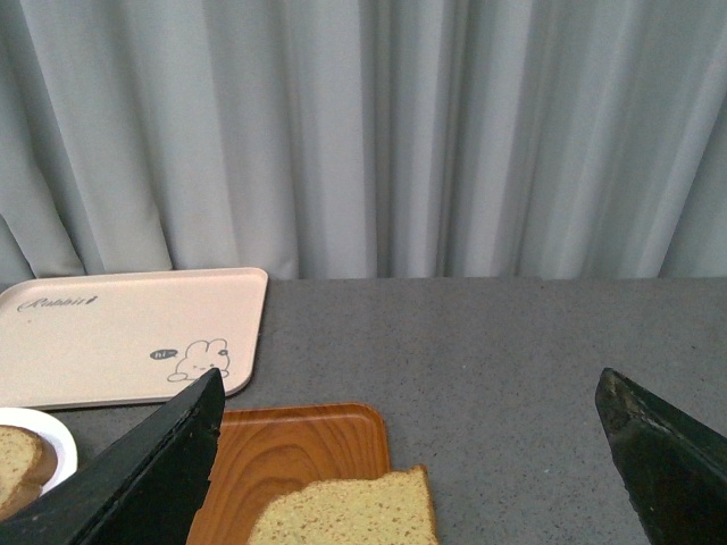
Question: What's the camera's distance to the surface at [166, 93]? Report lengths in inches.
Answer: 22.1 in

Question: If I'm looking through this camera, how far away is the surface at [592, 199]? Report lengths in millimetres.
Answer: 654 mm

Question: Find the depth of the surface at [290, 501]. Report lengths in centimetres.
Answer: 36.1 cm

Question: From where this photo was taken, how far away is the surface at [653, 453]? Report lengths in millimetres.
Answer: 82 mm

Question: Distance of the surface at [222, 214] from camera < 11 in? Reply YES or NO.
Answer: NO

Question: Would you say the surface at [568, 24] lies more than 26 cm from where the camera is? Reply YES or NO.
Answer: YES

